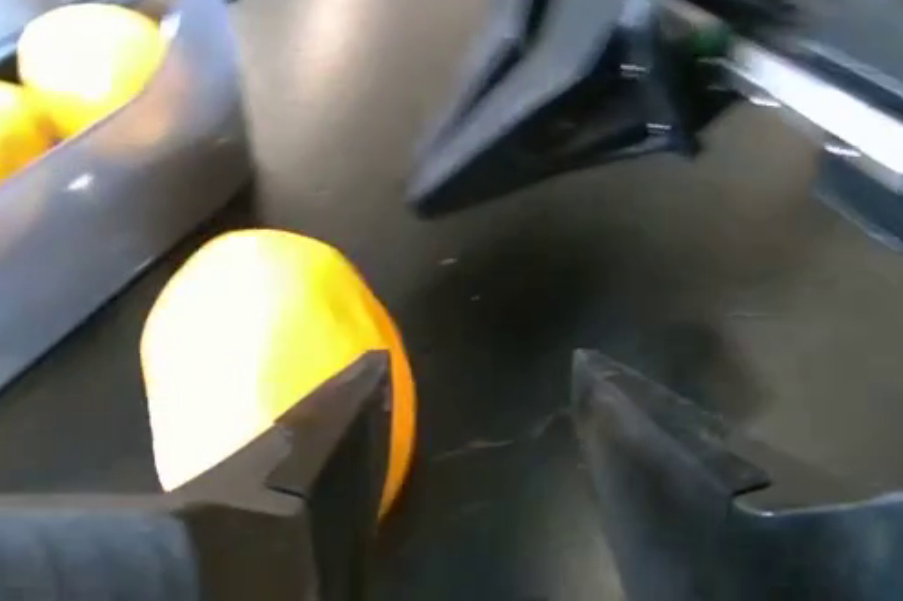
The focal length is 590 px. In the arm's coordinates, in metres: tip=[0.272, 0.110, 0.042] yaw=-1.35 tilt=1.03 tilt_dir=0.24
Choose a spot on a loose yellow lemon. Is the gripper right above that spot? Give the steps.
Loose yellow lemon: at (243, 356)
Going straight down, the gripper lands at: (484, 477)
Offset right in the picture ≈ -0.048 m
Offset up in the picture ≈ 0.007 m
Picture right, in the arm's axes = (cos(yaw), sin(yaw)) = (cos(-1.35), sin(-1.35)) = (0.219, -0.976)
Picture up, in the arm's axes = (-sin(yaw), cos(yaw)) = (0.976, 0.219)
Move = offset right × picture right + offset up × picture up = -0.048 × (0.219, -0.976) + 0.007 × (0.976, 0.219) = (-0.004, 0.048) m
New position = tip + move = (0.272, 0.110) + (-0.004, 0.048) = (0.268, 0.158) m
Length of the move = √((-0.004)² + 0.048²) = 0.048 m
Lined up (within 0.02 m)? 0.048 ≥ 0.02, so no
